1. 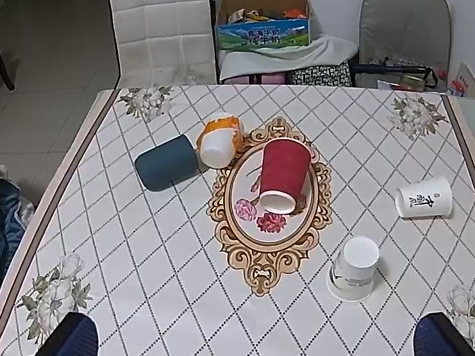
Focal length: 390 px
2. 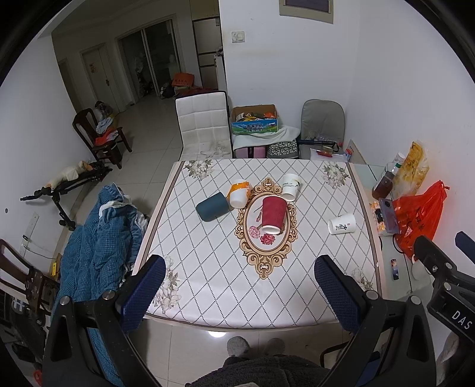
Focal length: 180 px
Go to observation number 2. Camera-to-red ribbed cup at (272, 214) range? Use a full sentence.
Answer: The camera is 23.3 inches from the red ribbed cup at (272, 214).
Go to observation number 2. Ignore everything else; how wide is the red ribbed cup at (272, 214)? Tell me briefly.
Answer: Close to 3.3 inches.
